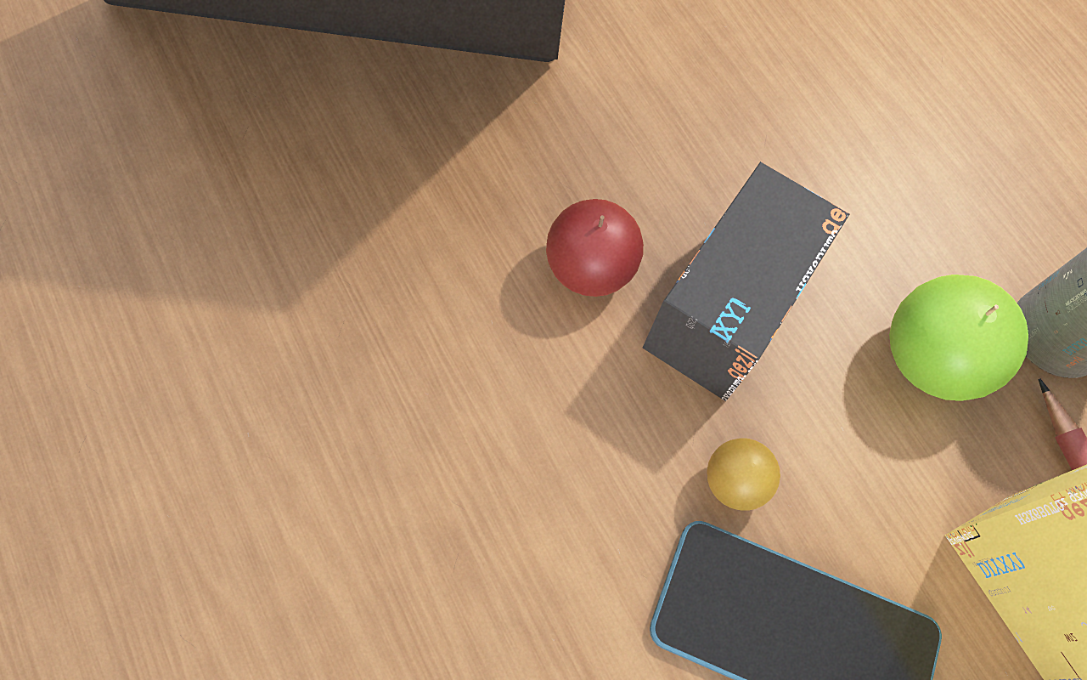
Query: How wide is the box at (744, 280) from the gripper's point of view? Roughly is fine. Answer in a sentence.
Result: The true width of the box at (744, 280) is 6 cm.
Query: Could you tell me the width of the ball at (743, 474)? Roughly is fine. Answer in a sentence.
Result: To grasp the ball at (743, 474), the gripper must open about 4 cm.
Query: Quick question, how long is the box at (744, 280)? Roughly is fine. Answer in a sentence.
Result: End to end, the box at (744, 280) spans about 14 cm.
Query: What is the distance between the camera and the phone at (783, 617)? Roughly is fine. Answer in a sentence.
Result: Seen from the camera, the phone at (783, 617) lies at a depth of 52 cm.
